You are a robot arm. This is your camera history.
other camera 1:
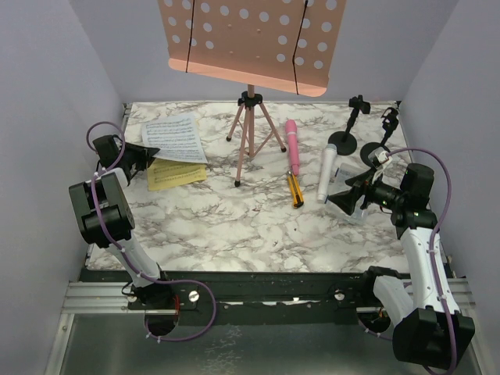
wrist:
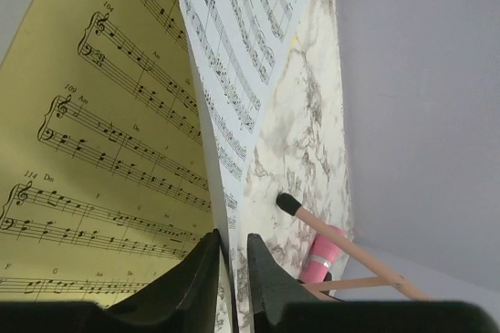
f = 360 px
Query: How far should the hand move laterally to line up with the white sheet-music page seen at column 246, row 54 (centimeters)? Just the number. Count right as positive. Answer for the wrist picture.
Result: 0.5
